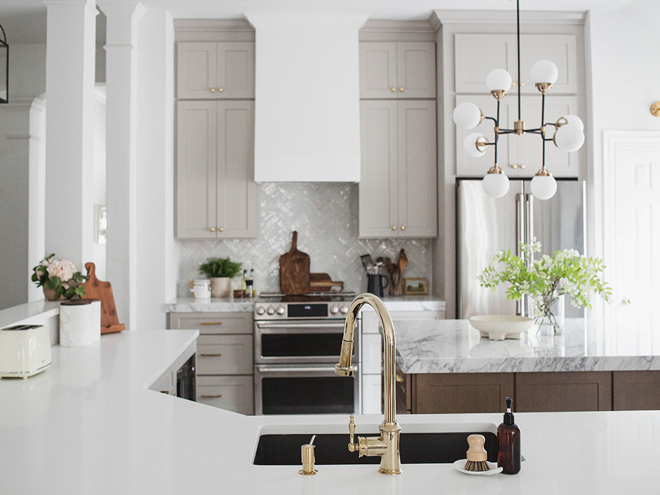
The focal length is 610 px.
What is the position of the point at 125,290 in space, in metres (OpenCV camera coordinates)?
(-1.32, 0.28, 3.90)

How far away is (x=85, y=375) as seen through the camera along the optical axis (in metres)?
2.09

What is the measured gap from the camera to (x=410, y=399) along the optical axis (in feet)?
8.05

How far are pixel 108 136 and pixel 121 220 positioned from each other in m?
0.54

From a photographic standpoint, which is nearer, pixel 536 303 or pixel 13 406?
pixel 13 406

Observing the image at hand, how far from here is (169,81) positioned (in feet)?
13.9

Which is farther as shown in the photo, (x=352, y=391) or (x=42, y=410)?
(x=352, y=391)

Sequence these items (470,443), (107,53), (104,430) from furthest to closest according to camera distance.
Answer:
(107,53)
(104,430)
(470,443)

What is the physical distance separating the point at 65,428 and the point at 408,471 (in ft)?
2.83

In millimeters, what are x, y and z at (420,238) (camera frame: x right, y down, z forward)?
(687, -71, 4605)

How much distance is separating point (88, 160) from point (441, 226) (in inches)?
95.6

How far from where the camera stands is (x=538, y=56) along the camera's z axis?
14.1 ft

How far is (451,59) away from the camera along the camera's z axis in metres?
4.25

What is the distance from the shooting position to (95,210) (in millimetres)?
5976

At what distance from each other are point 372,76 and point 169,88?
144 cm

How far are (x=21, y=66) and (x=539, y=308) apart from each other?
4.40m

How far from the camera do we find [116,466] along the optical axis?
1.26 m

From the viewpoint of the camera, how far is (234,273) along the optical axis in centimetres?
452

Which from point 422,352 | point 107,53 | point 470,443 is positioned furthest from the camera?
point 107,53

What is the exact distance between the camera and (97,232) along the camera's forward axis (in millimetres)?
5946

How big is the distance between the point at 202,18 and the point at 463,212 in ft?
7.52

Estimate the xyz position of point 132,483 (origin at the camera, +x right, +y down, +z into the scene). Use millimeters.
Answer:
(-383, 458, 1179)

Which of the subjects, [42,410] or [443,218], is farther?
[443,218]
